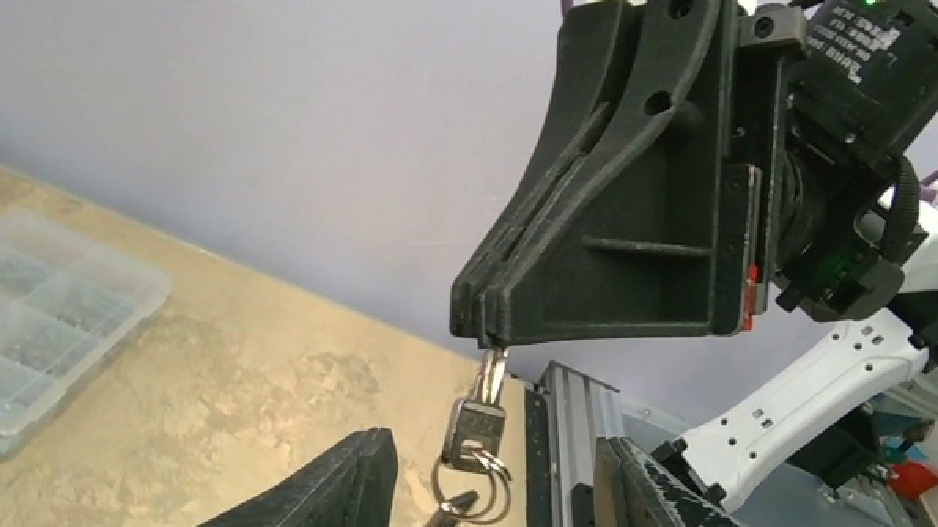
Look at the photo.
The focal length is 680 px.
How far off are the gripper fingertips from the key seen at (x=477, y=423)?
0.006 metres
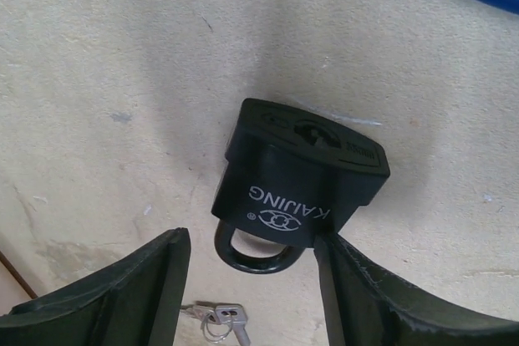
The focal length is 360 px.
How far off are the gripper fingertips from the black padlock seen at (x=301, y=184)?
0.036 metres
